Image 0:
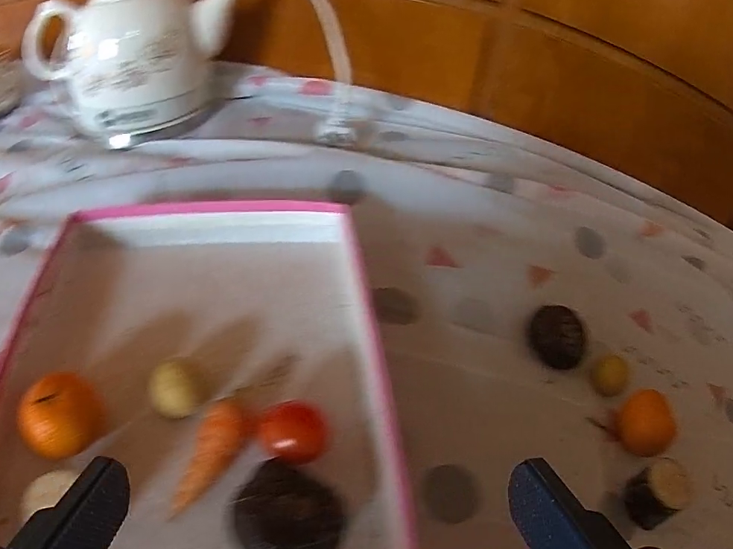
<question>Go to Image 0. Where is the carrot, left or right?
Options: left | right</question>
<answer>left</answer>
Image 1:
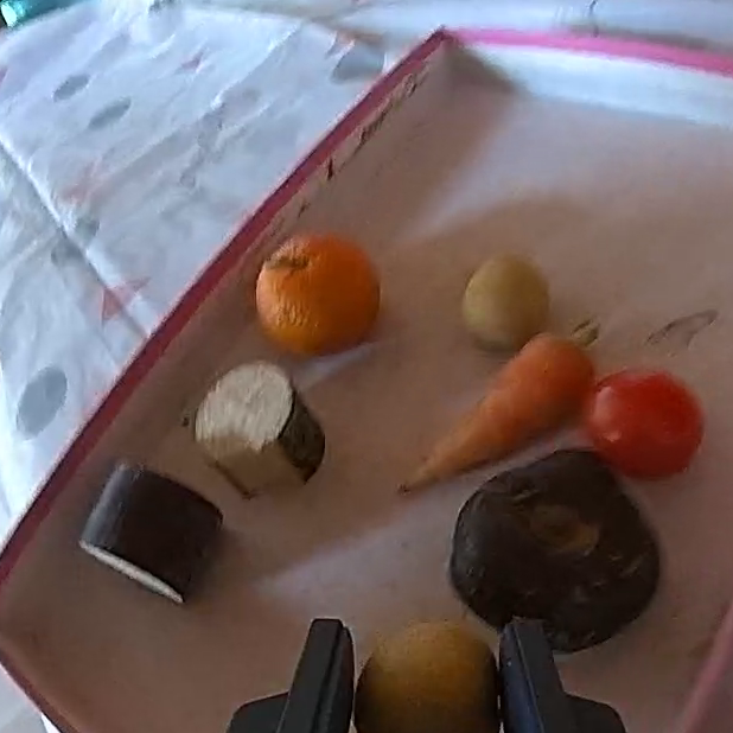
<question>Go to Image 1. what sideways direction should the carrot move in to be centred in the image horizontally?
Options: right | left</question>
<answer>left</answer>
